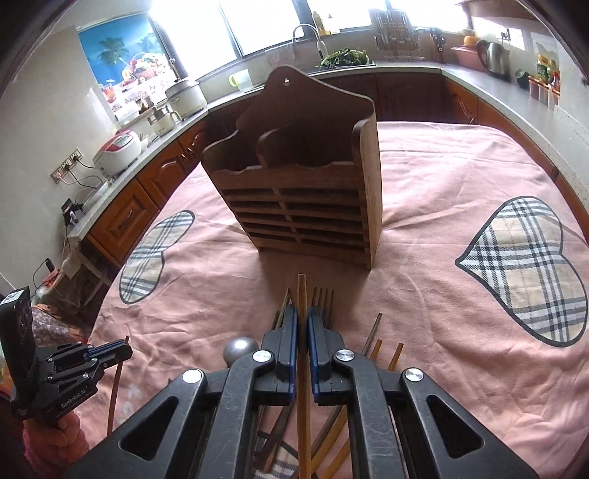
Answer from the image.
Relative to the camera, the point at (323, 420) sits at a depth of 14.0 cm.
The direct distance between the point at (316, 101) and the point at (151, 130) works out to 166.6 cm.
The scene depth at the point at (327, 62) is 102.4 cm.
